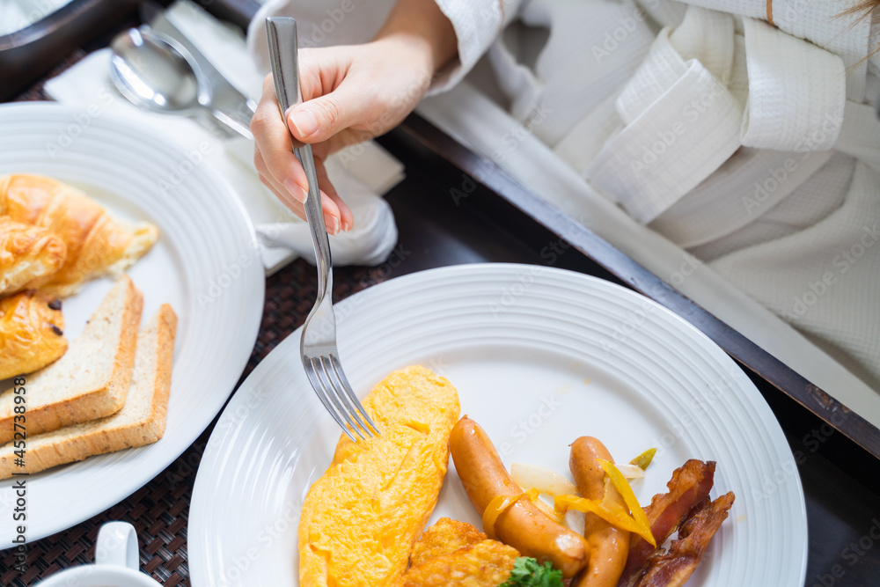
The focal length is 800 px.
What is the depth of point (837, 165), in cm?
40.2
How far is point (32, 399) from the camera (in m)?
0.37
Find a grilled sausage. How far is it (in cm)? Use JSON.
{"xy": [519, 513], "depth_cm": 32.3}
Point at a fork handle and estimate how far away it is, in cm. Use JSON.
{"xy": [303, 151], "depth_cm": 35.0}
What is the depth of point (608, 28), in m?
0.44
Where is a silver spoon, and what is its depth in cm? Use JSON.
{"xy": [163, 79], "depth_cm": 47.1}
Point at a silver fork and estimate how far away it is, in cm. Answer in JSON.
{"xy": [322, 312], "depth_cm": 36.3}
